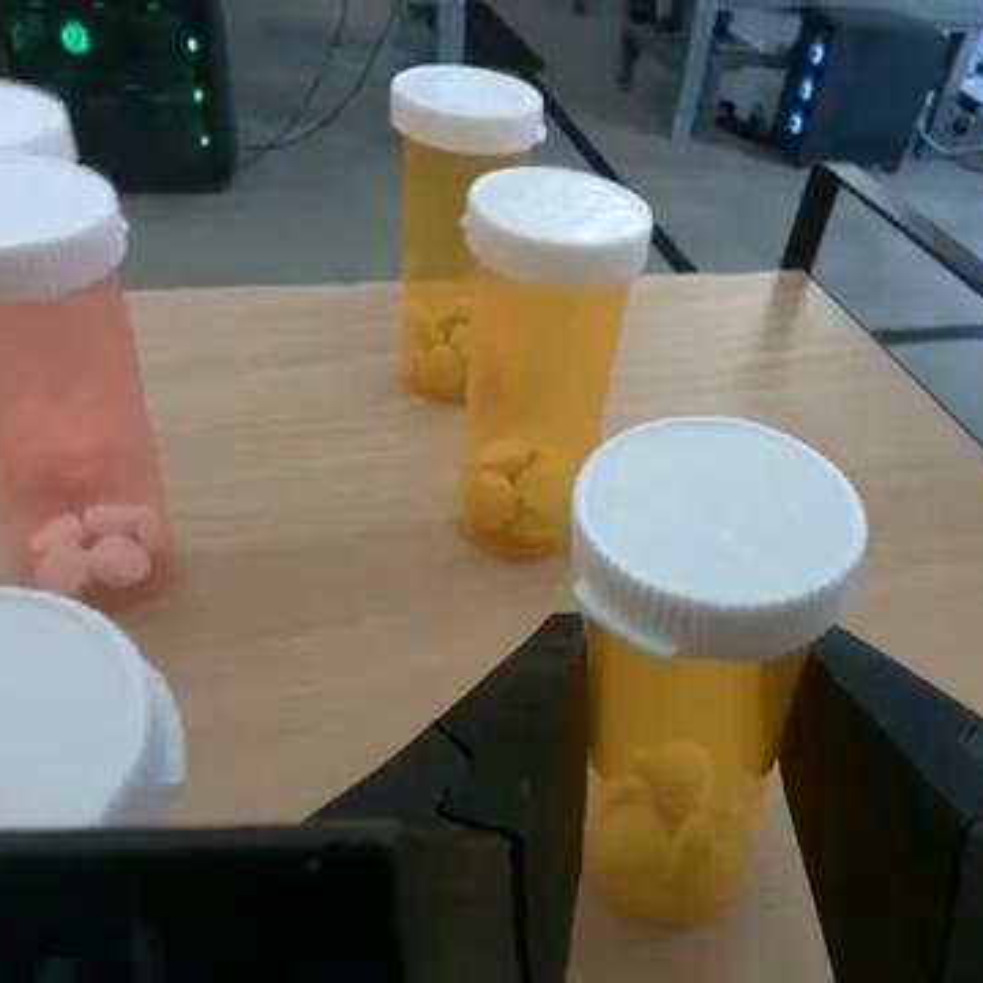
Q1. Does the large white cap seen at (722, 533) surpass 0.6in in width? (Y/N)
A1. Y.

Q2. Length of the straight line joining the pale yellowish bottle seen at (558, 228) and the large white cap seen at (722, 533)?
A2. 2.4in.

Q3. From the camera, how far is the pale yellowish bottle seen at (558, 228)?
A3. 4.8in.

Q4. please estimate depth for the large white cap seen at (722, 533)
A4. 3.1in.

